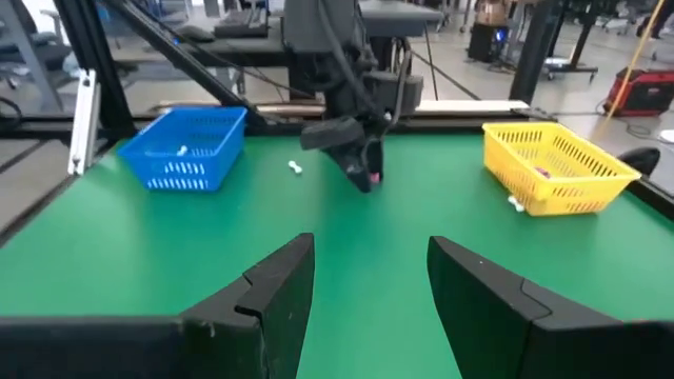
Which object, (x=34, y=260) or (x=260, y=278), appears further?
(x=34, y=260)

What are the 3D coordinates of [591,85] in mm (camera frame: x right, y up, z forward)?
(2792, 1177, 3770)

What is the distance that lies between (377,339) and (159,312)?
17.3 centimetres

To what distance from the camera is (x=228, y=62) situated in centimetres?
86.0

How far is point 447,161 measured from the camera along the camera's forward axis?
503mm

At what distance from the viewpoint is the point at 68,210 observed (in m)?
0.384

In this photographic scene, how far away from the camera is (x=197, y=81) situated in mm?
513

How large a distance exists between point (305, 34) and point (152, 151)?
0.866 feet

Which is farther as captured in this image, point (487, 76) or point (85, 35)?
point (487, 76)

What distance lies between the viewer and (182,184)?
40.6 centimetres

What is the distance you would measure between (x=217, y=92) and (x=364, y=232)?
0.332 metres

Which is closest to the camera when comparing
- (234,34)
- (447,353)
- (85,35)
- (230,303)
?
(230,303)

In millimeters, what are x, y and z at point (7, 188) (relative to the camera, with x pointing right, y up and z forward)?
(-419, 3, 425)

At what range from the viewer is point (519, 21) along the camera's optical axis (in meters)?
3.977

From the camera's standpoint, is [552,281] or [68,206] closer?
[552,281]

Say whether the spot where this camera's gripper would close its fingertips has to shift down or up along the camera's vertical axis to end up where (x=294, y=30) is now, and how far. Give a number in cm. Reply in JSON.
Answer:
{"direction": "up", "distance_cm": 16.9}

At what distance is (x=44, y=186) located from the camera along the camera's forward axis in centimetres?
43.2

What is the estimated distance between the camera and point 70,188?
1.374ft

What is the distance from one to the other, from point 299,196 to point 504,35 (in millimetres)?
4559

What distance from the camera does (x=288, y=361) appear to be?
78 mm

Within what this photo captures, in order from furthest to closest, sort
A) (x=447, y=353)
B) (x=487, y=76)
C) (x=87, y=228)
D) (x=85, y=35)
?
(x=487, y=76) > (x=85, y=35) > (x=87, y=228) > (x=447, y=353)

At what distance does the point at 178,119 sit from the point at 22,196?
20.6 cm

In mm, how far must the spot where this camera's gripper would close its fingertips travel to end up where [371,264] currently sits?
219

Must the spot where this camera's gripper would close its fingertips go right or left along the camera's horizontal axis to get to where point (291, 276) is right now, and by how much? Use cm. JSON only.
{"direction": "left", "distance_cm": 2.2}

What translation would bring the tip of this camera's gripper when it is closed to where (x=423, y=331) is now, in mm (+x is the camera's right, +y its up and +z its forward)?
(53, -89, 152)

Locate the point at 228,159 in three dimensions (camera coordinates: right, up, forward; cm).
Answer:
(-14.7, 4.1, 44.3)

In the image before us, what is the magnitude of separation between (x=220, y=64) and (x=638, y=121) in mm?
3525
